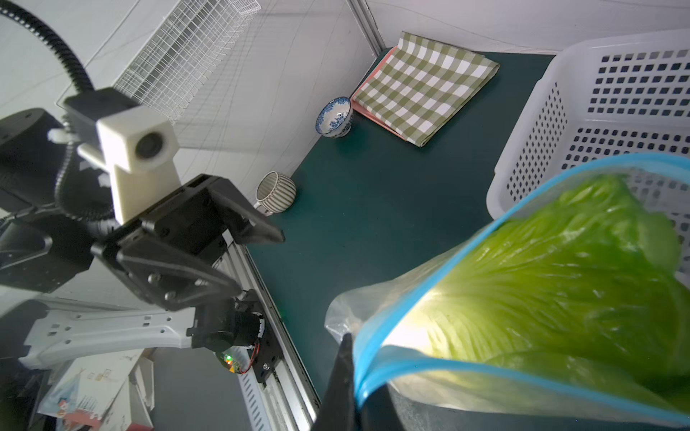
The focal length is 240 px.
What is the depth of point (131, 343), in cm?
37.9
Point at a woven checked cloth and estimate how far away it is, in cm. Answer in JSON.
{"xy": [432, 75], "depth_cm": 59.8}
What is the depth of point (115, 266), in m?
0.178
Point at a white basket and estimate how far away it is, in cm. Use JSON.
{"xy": [607, 105], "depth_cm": 34.7}
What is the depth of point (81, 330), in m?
0.350
